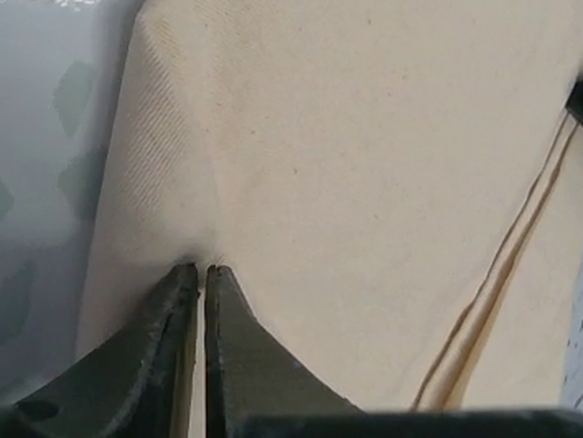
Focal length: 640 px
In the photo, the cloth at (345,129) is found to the right of the gripper.
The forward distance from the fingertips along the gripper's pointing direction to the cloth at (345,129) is 4cm.
